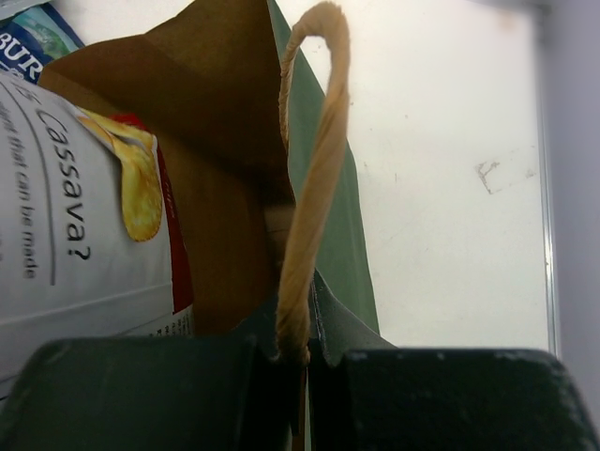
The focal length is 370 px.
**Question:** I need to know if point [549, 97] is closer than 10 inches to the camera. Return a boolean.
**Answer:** false

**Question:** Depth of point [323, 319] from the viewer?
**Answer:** 3.5 inches

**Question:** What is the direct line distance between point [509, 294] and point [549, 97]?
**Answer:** 13.0 inches

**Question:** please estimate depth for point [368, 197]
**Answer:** 18.0 inches

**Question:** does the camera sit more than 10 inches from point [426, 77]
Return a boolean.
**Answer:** true

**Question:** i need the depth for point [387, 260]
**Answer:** 17.8 inches

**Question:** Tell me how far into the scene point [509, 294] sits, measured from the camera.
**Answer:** 19.2 inches

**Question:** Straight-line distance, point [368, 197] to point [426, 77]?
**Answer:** 7.6 inches

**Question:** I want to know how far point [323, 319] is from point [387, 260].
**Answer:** 14.8 inches

